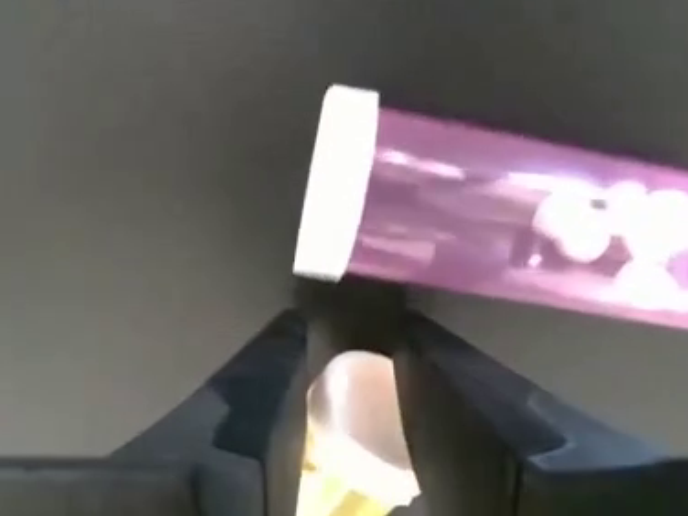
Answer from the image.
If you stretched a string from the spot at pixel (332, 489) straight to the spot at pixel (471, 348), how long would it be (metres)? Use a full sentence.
The segment joining the spot at pixel (332, 489) and the spot at pixel (471, 348) has a length of 0.033 m.
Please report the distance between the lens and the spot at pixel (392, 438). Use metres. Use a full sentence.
The spot at pixel (392, 438) lies at roughly 0.096 m from the camera.
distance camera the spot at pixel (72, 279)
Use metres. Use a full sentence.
From where the picture was taken, the spot at pixel (72, 279) is about 0.112 m away.
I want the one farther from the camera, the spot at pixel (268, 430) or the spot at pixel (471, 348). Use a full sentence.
Of the spot at pixel (268, 430) and the spot at pixel (471, 348), the one sitting further away is the spot at pixel (471, 348).
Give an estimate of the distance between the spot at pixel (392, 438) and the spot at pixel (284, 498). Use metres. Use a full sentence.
A string stretched from the spot at pixel (392, 438) to the spot at pixel (284, 498) would measure 0.024 m.
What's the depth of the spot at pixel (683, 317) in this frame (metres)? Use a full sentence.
The depth at the spot at pixel (683, 317) is 0.091 m.
